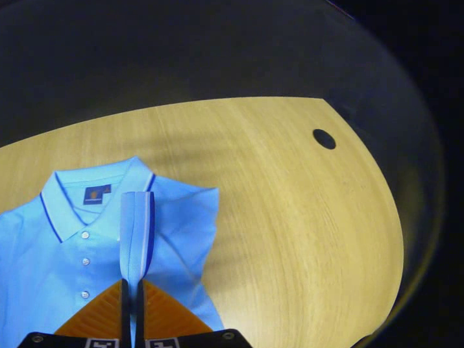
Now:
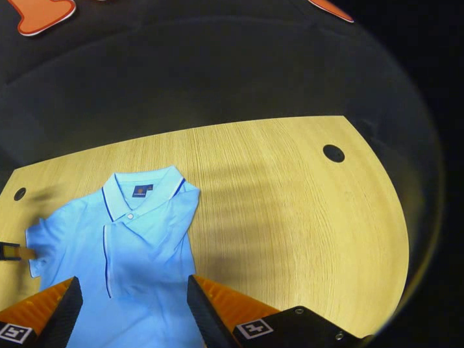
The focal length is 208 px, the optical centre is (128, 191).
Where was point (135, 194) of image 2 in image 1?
[87, 200]
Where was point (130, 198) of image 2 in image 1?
[82, 207]
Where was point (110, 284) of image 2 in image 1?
hidden
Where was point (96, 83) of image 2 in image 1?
[29, 47]
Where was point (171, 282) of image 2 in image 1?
hidden
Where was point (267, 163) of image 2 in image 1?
[257, 151]
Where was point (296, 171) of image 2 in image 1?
[291, 159]
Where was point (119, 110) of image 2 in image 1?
[58, 85]
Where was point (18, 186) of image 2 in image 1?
out of view
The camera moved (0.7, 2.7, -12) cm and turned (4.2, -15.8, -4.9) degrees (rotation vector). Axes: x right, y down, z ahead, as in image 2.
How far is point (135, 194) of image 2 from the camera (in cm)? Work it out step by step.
Same point in image 1: (87, 200)
Lens distortion: small
Without the rotation = (87, 200) rotated by (-4.2, 15.8, 4.9) degrees = (144, 214)
Parallax in y = 214 − 194 = 20 px
Pixels from centre = 214 − 191 = 23 px
Depth = (focal length × move down − pixels from centre × move ahead) ÷ parallax = (208 × 2.7 − 23 × (-12)) ÷ 20 = (561.6 − (-276)) ÷ 20 = 837.6 ÷ 20 = 41.9 cm
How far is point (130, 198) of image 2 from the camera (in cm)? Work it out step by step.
Same point in image 1: (82, 207)
Lens distortion: small
Without the rotation = (82, 207) rotated by (-4.2, 15.8, 4.9) degrees = (138, 220)
Parallax in y = 220 − 198 = 22 px
Pixels from centre = 220 − 191 = 29 px
Depth = (focal length × move down − pixels from centre × move ahead) ÷ parallax = (208 × 2.7 − 29 × (-12)) ÷ 22 = (561.6 − (-348)) ÷ 22 = 909.6 ÷ 22 = 41.3 cm
